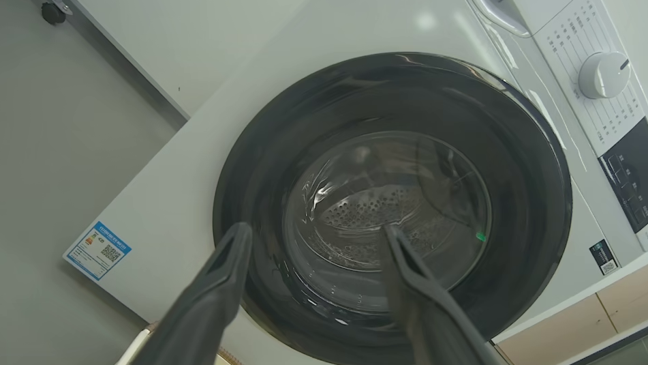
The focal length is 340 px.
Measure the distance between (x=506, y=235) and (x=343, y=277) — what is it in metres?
0.249

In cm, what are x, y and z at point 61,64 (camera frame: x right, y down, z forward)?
(-67.6, -30.5, 82.7)

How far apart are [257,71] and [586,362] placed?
4.724 m

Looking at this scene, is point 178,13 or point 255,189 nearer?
point 255,189

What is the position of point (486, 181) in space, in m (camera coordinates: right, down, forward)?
(0.214, -0.001, 0.449)

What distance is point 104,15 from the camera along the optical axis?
0.938 m

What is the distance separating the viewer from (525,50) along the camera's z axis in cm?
39.9

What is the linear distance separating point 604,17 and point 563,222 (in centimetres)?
24.9

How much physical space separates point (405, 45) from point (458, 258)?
1.033 feet

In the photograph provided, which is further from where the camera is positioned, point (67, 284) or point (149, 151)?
point (149, 151)

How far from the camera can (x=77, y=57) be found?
899mm

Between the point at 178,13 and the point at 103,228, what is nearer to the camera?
the point at 103,228

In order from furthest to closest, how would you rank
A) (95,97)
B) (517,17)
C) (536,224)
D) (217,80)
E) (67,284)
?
1. (217,80)
2. (95,97)
3. (67,284)
4. (536,224)
5. (517,17)

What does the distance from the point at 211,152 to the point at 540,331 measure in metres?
4.071

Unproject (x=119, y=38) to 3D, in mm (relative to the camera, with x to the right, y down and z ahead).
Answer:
(-603, -426, 961)

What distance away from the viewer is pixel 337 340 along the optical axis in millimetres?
526

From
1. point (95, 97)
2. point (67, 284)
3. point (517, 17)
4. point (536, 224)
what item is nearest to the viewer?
point (517, 17)

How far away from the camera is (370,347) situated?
531mm

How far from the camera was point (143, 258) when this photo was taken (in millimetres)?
508

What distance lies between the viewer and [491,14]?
38.3 cm

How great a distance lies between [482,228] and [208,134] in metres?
0.396

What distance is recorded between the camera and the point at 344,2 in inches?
14.59

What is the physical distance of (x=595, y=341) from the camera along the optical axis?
11.413 ft
